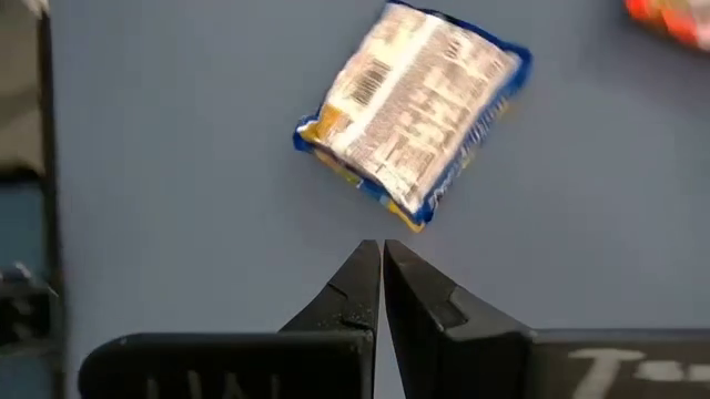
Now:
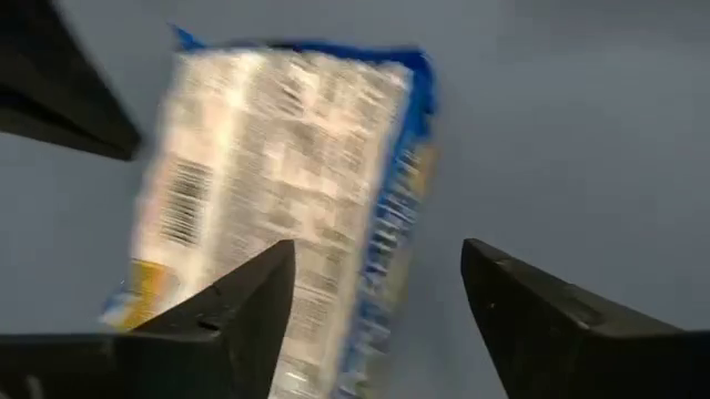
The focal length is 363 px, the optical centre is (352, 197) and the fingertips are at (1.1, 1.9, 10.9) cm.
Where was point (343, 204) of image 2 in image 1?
[463, 111]
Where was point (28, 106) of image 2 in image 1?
out of view
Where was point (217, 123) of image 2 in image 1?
[404, 47]
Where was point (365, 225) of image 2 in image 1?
[470, 125]
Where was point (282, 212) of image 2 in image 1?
[427, 105]
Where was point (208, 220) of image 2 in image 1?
[381, 95]
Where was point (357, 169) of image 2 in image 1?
[476, 96]
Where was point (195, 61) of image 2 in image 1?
[403, 11]
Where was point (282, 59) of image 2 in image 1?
[453, 28]
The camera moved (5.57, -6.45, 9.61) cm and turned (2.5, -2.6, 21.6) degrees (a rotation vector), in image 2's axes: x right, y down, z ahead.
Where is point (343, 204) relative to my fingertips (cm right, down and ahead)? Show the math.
Same point in image 1: (463, 111)
Lens distortion: small
Without the rotation = (463, 111) rotated by (-2.5, 2.6, -21.6) degrees = (443, 88)
Disparity in y = 88 - 204 = -116 px
Pixels from centre = 88 - 197 = -109 px
Depth = (focal length * move down - pixels from centre * move ahead) / disparity = (363 * (-6.45) - (-109) * 9.61) / (-116) = (-2341.35 - (-1047.49)) / (-116) = -1293.86 / (-116) = 11.2 cm
Right of the camera = (x - centre x) * depth / focal length = (343 - 352) * 11.2 / 363 = -0.3 cm
Down from the camera = (y - centre y) * depth / focal length = (204 - 197) * 11.2 / 363 = 0.2 cm
Offset = (right, down, depth) - fingertips = (-0.3, 0.2, 11.2) - (1.1, 1.9, 10.9) = (-1.4, -1.7, 0.3) cm
Would the fingertips close on that exact spot? maybe
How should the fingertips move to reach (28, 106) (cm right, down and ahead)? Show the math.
Same point in image 1: out of view, so can't triangulate
Estimated depth: about 12.5 cm
Right of the camera: about -11.3 cm
Down from the camera: about -3.2 cm
Offset = (right, down, depth) - fingertips = (-11.3, -3.2, 12.5) - (1.1, 1.9, 10.9) = (-12.4, -5.1, 1.6) cm
Would the fingertips close on that exact spot? no
